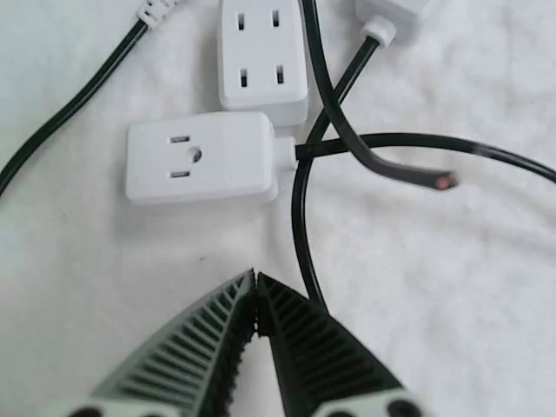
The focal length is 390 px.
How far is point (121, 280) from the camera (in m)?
0.17
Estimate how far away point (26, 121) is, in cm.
19.7
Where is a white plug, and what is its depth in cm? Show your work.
Pixel: (261, 49)
Edge pixels: (218, 63), (305, 63)
Apparent size = 305 − 218 = 87 px
Actual size ≈ 3.4 cm
Depth = focal length × actual size / apparent size = 390 × 3.4 / 87 = 15.2 cm
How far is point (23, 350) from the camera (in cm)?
17.5
